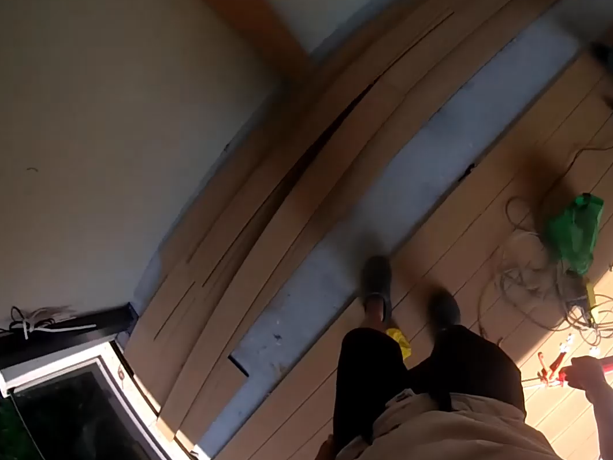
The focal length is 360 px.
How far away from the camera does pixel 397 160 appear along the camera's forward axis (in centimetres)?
143.0

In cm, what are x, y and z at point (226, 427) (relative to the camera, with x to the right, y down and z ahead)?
(-50.1, 105.6, 172.6)

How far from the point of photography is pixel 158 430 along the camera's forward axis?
1.779m

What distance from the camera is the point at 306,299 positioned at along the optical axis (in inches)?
62.17

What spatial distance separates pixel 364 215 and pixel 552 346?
0.978 meters

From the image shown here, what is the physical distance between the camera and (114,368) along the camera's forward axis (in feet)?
6.280

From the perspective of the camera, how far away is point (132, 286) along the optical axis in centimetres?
188.1

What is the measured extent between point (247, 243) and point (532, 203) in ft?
4.071

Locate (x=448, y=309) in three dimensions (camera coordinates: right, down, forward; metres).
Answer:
(0.567, 0.320, 1.325)

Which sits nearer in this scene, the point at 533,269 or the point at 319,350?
the point at 533,269

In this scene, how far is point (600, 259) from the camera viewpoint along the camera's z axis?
1.089 metres

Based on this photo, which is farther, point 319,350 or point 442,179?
point 319,350

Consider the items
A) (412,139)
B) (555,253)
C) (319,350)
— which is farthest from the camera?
(319,350)

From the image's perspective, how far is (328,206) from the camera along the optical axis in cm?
154.7

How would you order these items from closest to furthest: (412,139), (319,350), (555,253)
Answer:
(555,253)
(412,139)
(319,350)

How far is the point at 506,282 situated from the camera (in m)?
1.248

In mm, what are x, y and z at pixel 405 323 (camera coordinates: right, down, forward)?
(405, 386, 1393)

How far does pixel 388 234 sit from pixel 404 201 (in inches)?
5.98

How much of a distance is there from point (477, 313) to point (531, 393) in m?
0.442

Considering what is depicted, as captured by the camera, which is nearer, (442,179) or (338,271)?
(442,179)

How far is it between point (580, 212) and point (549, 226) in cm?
15.1

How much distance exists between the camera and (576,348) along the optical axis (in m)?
1.108

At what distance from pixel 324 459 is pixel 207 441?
1551 mm
